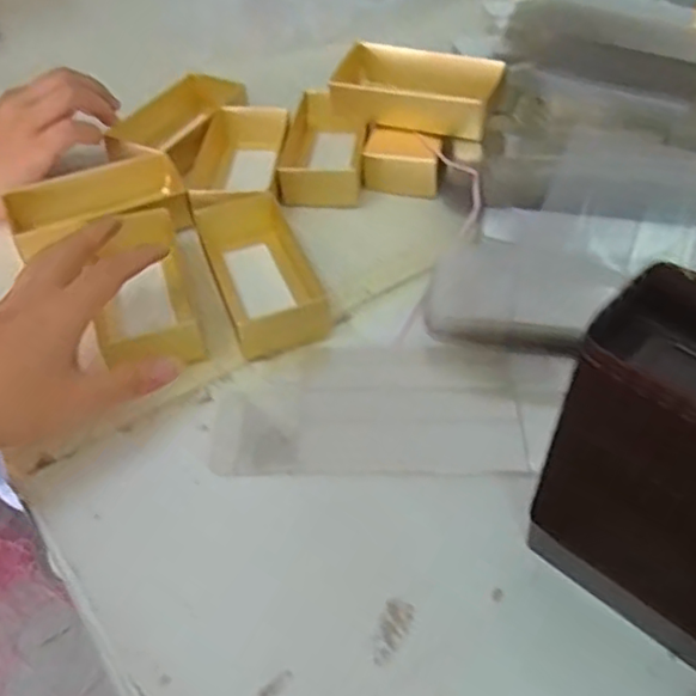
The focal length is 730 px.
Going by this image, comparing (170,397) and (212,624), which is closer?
(212,624)

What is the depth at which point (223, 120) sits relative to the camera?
0.559 meters

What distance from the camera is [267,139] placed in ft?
1.870

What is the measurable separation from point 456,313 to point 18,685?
93.4cm

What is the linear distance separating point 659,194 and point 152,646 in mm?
374

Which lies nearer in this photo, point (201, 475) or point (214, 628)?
point (214, 628)

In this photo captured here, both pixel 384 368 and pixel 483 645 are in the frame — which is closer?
pixel 483 645

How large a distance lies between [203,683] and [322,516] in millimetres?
91

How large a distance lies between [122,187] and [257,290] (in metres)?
0.130

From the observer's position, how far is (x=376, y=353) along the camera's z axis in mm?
430

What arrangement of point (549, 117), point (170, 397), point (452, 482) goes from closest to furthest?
point (452, 482) < point (170, 397) < point (549, 117)

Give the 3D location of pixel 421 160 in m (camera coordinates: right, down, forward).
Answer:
(0.051, -0.131, 0.513)

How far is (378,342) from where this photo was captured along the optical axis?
435 mm

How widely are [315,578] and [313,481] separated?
5.2 centimetres

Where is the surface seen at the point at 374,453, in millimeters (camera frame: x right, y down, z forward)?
(14, 55, 379)

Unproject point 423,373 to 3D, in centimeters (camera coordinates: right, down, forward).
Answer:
(4.3, 1.5, 42.0)

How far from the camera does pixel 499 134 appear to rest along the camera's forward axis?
541mm

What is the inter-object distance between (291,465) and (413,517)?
0.068m

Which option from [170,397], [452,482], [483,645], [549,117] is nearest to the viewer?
[483,645]

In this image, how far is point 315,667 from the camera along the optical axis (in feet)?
1.002

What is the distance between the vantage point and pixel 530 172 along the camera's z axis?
1.510 feet

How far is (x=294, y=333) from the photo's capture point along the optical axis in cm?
42.4

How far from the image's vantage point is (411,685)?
300mm
